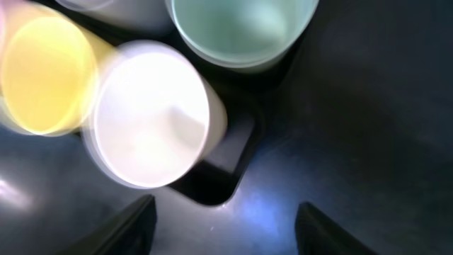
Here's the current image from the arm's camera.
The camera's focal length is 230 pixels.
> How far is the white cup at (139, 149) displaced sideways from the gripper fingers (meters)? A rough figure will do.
left by 0.05
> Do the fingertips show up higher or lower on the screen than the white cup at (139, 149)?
lower
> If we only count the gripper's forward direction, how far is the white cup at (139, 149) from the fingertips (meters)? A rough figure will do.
0.05
